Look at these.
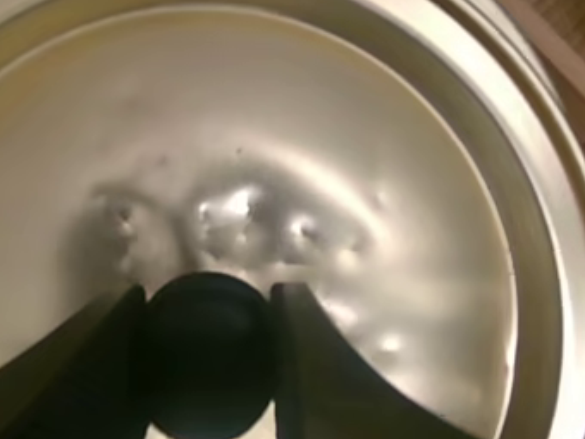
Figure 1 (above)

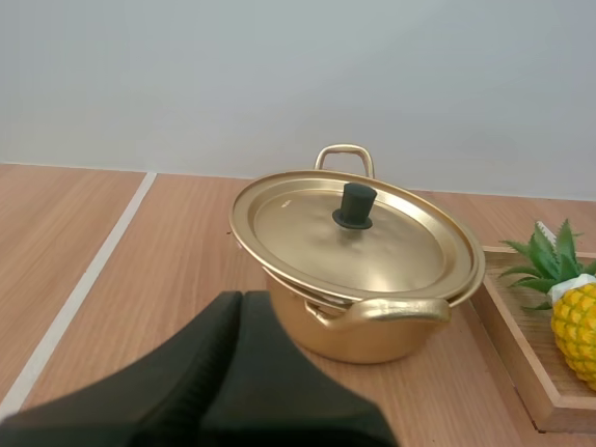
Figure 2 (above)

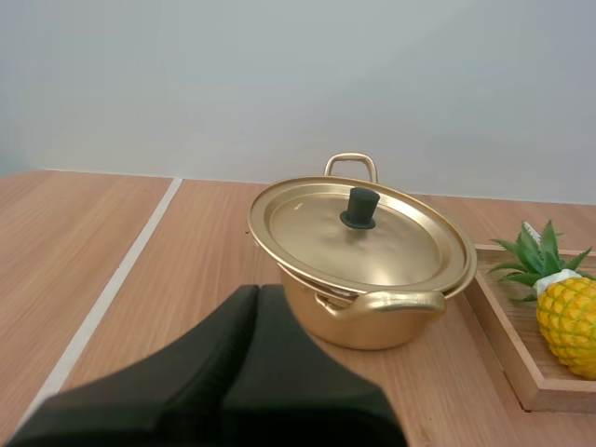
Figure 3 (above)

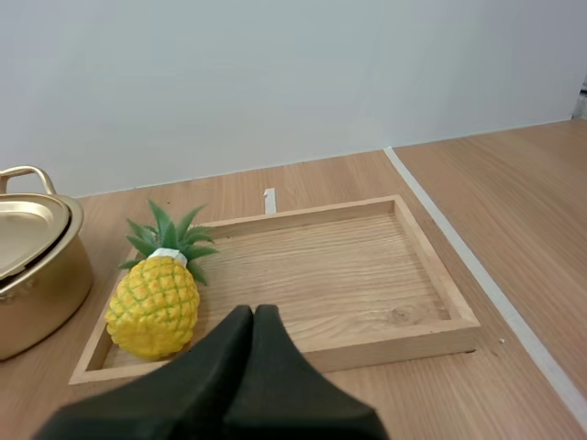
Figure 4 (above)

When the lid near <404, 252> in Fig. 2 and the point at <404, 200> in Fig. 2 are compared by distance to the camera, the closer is the lid near <404, 252> in Fig. 2.
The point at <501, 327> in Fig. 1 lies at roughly 16cm from the camera.
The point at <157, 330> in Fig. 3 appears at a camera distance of 28cm.
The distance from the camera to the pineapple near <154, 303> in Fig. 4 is 22cm.
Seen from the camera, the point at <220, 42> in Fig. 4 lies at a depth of 39cm.
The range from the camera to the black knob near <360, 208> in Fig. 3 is 28cm.
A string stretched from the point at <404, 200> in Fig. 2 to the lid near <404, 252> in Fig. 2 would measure 8cm.
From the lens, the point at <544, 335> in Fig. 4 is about 23cm away.
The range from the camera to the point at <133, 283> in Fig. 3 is 32cm.
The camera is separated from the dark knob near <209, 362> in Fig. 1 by 12cm.
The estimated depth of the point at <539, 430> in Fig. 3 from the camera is 23cm.
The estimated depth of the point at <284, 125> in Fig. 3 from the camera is 45cm.
